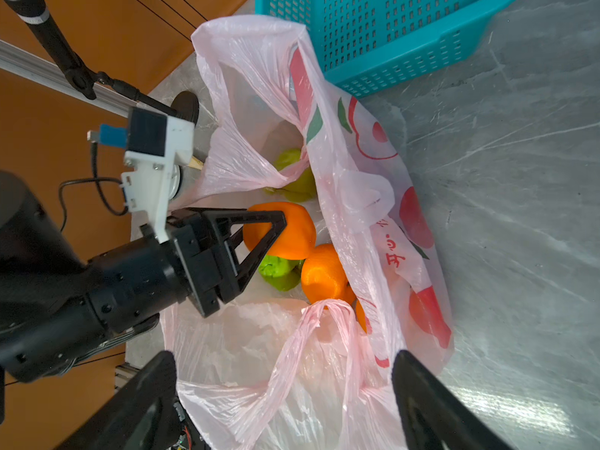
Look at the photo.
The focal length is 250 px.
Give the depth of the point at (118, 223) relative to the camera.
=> 70.1 centimeters
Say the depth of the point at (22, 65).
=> 57.4 centimeters
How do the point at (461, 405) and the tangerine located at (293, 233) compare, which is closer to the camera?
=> The point at (461, 405)
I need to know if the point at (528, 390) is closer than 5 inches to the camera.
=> No
